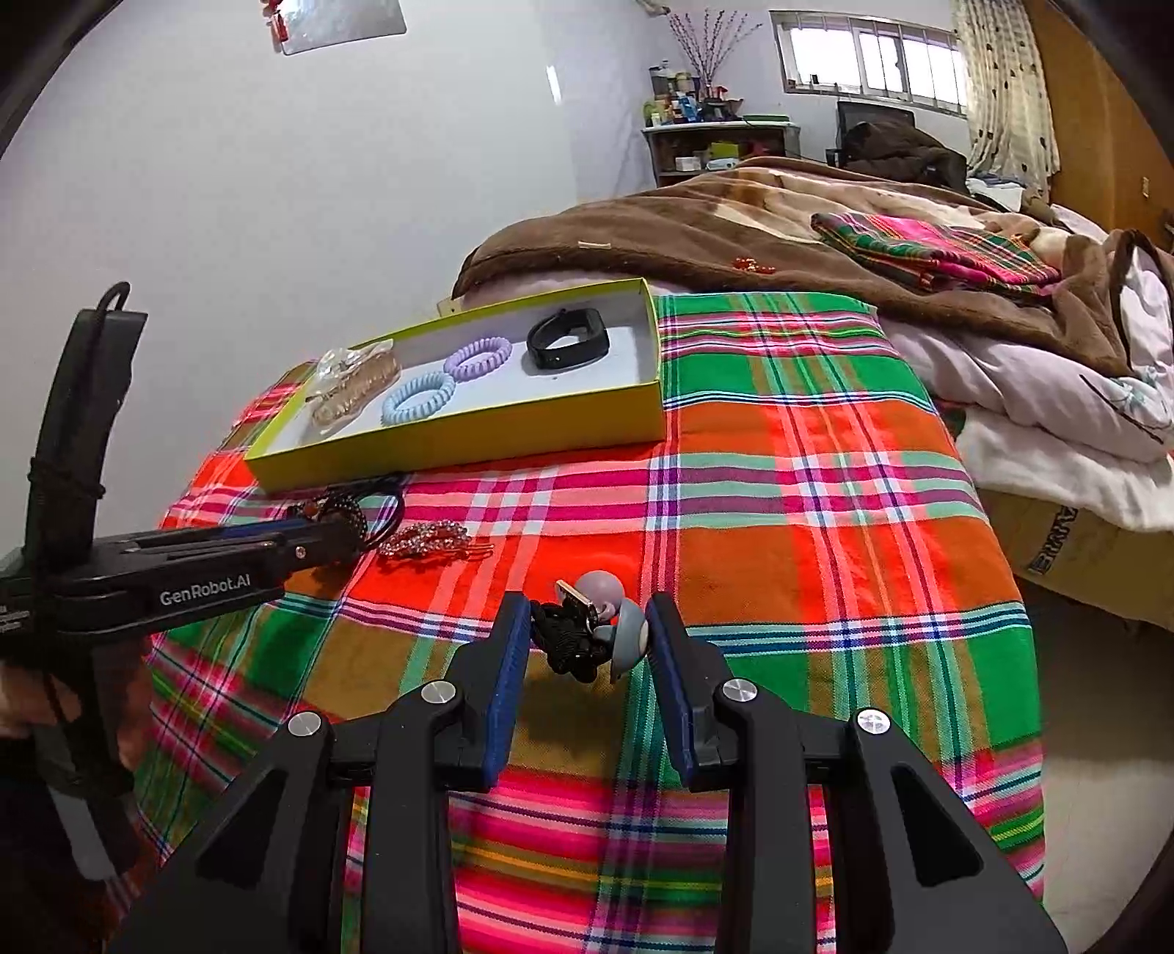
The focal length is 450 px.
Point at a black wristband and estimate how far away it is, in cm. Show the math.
Position in the image: (544, 359)
Endpoints: (530, 354), (603, 324)
Span in pixels = sqrt((603 - 530)^2 + (354 - 324)^2) = 79 px
Real span: about 5.2 cm
Distance = focal length * real span / span in pixels = 450 * 5.2 / 79 = 29.6 cm
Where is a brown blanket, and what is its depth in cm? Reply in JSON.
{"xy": [687, 233], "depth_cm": 49.6}
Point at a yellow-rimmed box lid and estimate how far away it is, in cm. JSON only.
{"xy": [515, 412], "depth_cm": 20.8}
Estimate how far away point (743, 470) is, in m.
0.188
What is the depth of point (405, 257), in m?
1.019
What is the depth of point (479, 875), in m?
0.096
